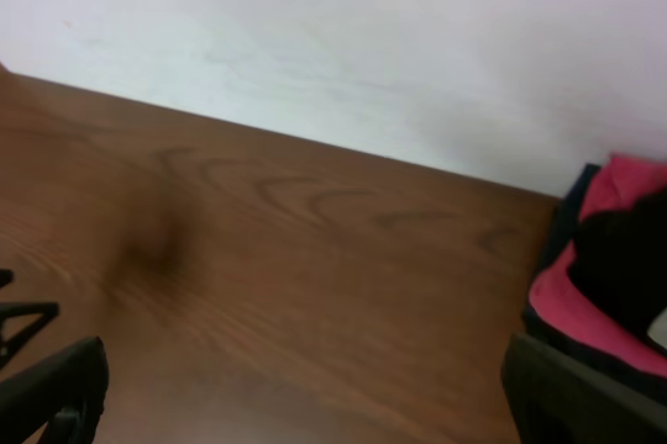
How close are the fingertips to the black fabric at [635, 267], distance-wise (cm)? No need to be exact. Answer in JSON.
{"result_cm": 37}
